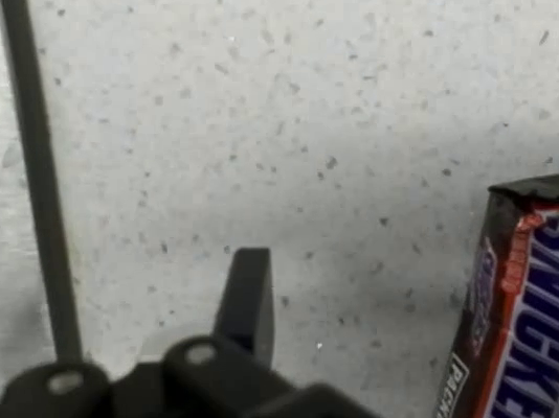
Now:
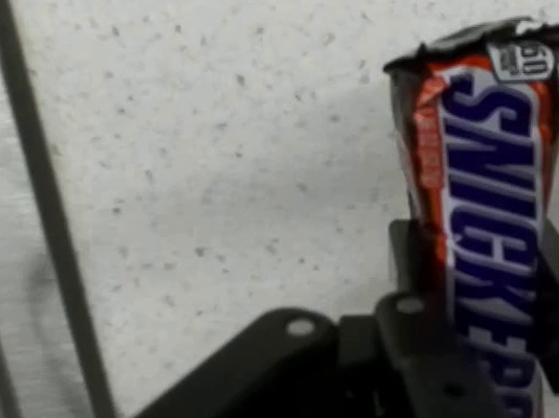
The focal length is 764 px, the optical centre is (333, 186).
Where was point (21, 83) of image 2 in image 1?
[63, 290]
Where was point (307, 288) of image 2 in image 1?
out of view
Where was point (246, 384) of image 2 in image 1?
on the gripper
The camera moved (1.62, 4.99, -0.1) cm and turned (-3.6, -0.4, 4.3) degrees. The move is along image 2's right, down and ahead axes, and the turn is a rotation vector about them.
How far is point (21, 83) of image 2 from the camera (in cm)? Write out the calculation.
Same point in image 1: (63, 290)
Lens distortion: small
Without the rotation = (63, 290) rotated by (3.6, 0.4, -4.3) degrees = (78, 261)
Parallax in y = 261 - 83 = 178 px
Pixels from centre = 261 - 186 = 75 px
Depth = (focal length · move down - pixels from centre · move ahead) / parallax = (764 · 4.99 - 75 · (-0.1)) / 178 = (3812.36 - (-7.5)) / 178 = 3819.86 / 178 = 21.5 cm
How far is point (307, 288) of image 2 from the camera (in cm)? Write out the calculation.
Same point in image 1: out of view, so can't triangulate
Estimated depth ≈ 23.7 cm
